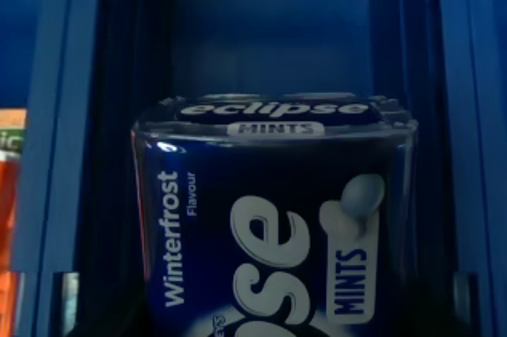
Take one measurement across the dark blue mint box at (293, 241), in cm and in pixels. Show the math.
Physical span: about 3.8 cm
Endpoints: (143, 241), (408, 241)
Apparent span = 408 - 143 = 265 px
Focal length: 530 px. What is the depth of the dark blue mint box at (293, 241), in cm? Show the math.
Distance = focal length * physical span / apparent span = 530 * 3.8 / 265 = 7.6 cm
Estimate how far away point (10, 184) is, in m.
0.157
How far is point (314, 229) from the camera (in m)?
0.071
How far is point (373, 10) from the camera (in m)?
0.212
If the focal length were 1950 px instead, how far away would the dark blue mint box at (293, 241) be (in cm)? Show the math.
Distance = focal length * physical span / apparent span = 1950 * 3.8 / 265 = 28.0 cm
